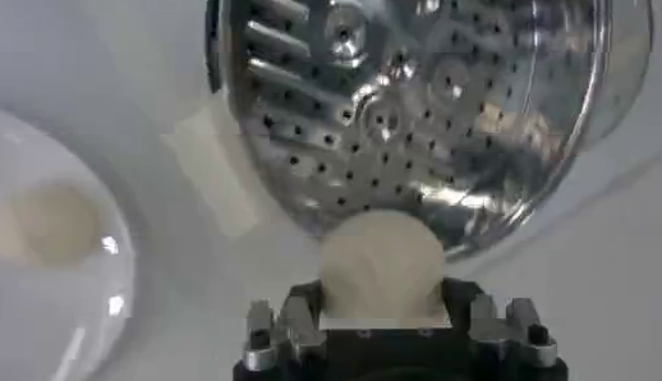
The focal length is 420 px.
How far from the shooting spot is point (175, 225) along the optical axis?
446 millimetres

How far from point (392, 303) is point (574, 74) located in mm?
270

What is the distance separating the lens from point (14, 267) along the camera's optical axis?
0.403 meters

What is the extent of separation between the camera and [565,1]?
0.325 m

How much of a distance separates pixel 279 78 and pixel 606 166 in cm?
59.5

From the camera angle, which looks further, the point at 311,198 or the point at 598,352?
the point at 598,352

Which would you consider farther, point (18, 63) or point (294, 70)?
point (18, 63)

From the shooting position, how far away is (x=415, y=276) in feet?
0.601

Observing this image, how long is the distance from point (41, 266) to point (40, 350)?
86 millimetres

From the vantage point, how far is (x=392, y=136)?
1.133 feet

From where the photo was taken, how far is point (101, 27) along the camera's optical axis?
0.390 metres

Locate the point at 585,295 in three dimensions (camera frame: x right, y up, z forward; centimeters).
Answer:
(32.3, -13.4, 50.0)

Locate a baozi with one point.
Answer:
(381,264)

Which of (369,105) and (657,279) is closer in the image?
(369,105)

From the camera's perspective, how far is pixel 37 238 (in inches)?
15.81

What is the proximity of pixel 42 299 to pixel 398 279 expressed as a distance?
387mm

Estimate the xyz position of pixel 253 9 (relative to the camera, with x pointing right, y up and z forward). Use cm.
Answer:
(-5.2, 12.2, 28.6)

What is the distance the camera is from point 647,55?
61.3 centimetres
